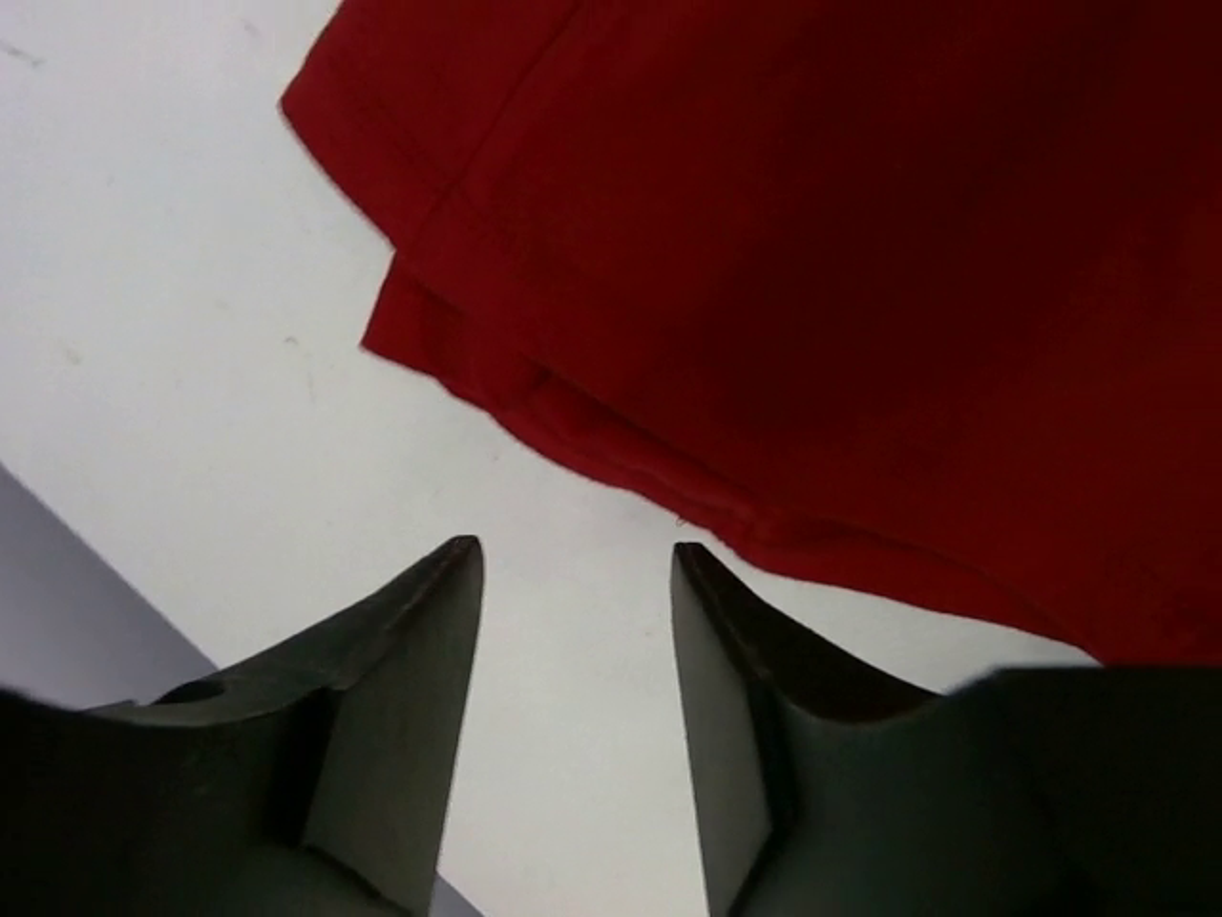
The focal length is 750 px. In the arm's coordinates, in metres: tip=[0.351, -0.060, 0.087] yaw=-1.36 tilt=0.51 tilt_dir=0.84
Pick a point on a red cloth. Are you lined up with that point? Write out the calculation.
Red cloth: pixel (846, 277)
Spot straight below the gripper: (644, 451)
Gap right in the image ~ 0.043 m
Gap up in the image ~ 0.047 m
Image right, in the arm's axes = (cos(yaw), sin(yaw)) = (cos(-1.36), sin(-1.36)) = (0.209, -0.978)
Image up, in the arm's axes = (-sin(yaw), cos(yaw)) = (0.978, 0.209)
Move = gap right * image right + gap up * image up = 0.043 * (0.209, -0.978) + 0.047 * (0.978, 0.209) = (0.055, -0.032) m
Goal = tip + move = (0.351, -0.060) + (0.055, -0.032) = (0.406, -0.092) m
Distance to move = sqrt(0.055**2 + (-0.032)**2) = 0.064 m
Lined up (within 0.02 m)? 0.064 >= 0.02, so no
